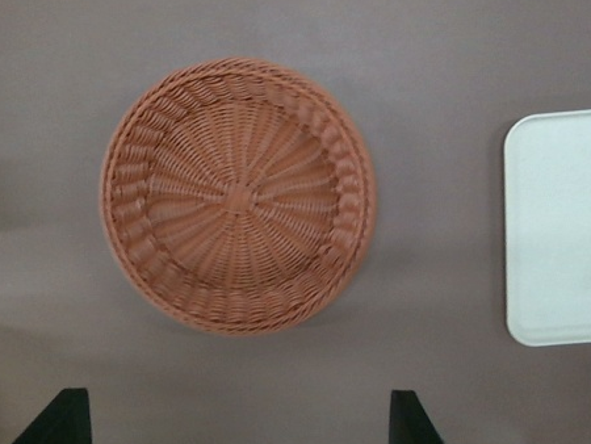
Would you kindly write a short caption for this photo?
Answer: Woven basket seen from above
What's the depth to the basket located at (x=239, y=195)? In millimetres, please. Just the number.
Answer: 580
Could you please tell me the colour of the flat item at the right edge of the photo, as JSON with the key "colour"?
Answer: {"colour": "white"}
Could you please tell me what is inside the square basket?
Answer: The basket is actually round, and it is empty.
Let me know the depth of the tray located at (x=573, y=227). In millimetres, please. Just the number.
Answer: 584
